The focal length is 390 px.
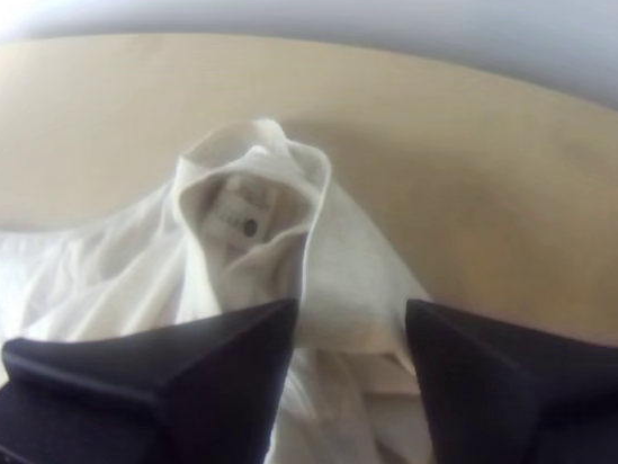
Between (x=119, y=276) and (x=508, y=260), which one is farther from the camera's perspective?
(x=119, y=276)

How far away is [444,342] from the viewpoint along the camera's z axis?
7.6 centimetres

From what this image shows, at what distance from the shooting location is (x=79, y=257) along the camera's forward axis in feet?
0.622

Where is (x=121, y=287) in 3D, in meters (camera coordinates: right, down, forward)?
(-0.088, 0.027, 0.164)

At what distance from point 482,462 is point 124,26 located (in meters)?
0.593

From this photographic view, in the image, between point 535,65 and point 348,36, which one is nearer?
point 535,65

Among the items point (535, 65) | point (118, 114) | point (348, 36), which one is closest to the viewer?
point (118, 114)

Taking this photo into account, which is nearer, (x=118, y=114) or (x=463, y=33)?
(x=118, y=114)

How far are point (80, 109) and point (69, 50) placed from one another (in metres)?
0.112

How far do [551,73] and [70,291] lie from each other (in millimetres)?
398

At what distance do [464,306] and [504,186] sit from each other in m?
0.060

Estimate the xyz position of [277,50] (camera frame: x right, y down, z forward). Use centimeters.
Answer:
(-2.2, -11.2, 22.1)

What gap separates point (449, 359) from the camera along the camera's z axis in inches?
2.88

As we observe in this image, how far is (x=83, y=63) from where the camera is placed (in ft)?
0.885

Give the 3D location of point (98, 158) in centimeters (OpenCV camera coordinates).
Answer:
(-13.5, -4.4, 21.6)

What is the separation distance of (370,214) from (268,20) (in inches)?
11.65

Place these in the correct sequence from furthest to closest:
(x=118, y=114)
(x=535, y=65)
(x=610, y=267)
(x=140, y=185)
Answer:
(x=535, y=65) > (x=118, y=114) > (x=140, y=185) > (x=610, y=267)

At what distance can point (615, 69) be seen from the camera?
9.11 inches

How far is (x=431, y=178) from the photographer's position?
0.551 ft

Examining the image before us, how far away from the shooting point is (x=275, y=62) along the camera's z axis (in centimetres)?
21.6

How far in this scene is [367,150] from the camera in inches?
7.09

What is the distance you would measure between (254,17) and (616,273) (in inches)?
15.45

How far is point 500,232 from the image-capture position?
0.499ft
